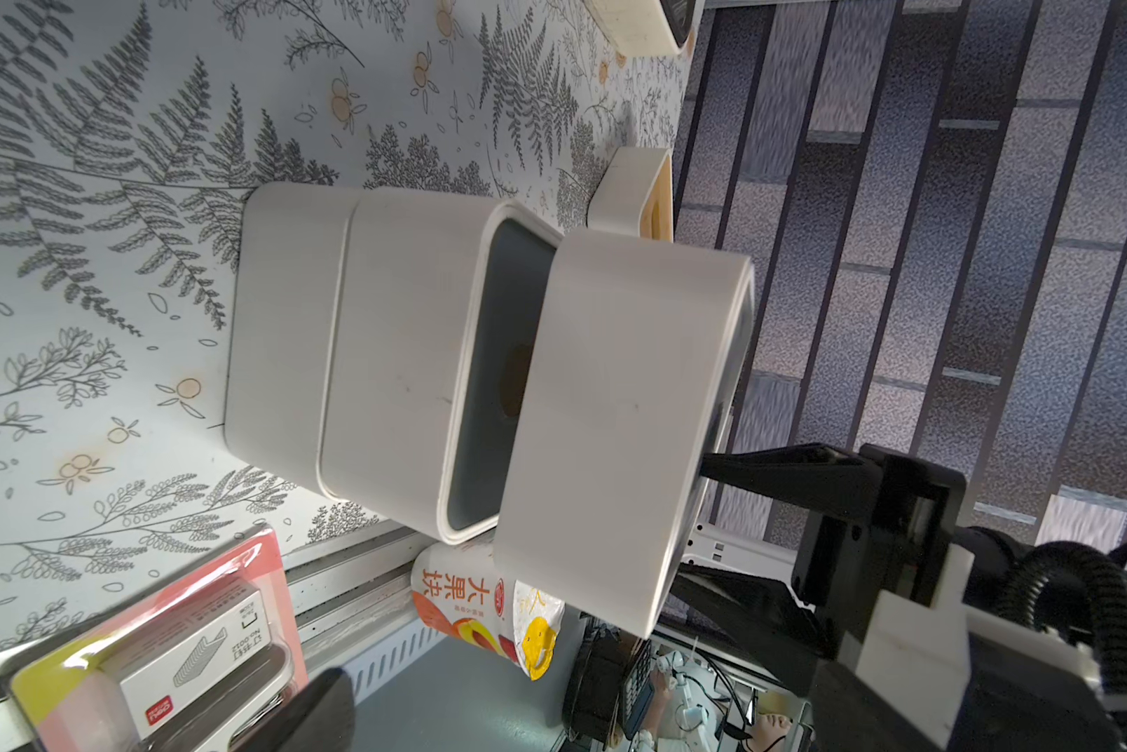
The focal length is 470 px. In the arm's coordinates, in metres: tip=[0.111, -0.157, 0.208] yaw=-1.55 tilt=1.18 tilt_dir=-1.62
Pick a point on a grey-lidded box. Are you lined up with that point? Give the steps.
Grey-lidded box: at (626, 421)
Spot straight below the gripper: (42, 462)
Gap right in the image ≈ 0.070 m
Gap up in the image ≈ 0.017 m
Image right, in the arm's axes = (cos(yaw), sin(yaw)) = (cos(-1.55), sin(-1.55)) = (0.021, -1.000)
Image up, in the arm's axes = (-sin(yaw), cos(yaw)) = (1.000, 0.021)
Move = gap right · image right + gap up · image up = 0.070 · (0.021, -1.000) + 0.017 · (1.000, 0.021) = (0.018, -0.070) m
Goal = tip + move = (0.111, -0.157) + (0.018, -0.070) = (0.129, -0.227) m
Length of the move = √(0.018² + (-0.070)²) = 0.072 m
Lined up (within 0.02 m)? 0.072 ≥ 0.02, so no
